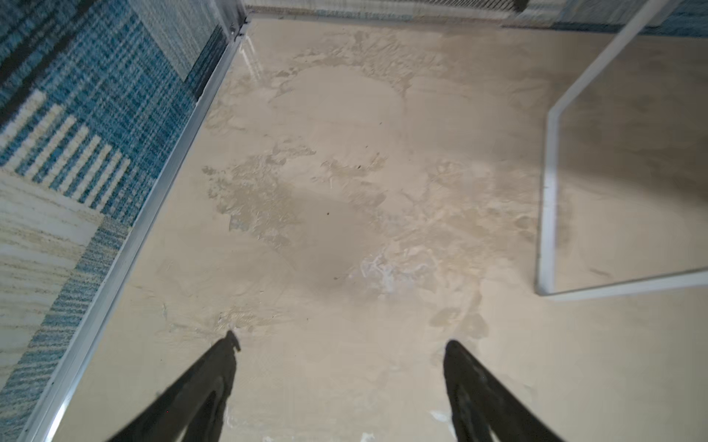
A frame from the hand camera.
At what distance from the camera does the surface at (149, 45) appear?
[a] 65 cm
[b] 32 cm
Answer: [b]
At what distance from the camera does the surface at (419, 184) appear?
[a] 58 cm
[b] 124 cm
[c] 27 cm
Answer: [c]
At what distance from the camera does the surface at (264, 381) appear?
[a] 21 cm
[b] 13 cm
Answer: [a]
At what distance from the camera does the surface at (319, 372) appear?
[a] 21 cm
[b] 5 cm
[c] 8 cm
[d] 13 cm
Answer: [a]
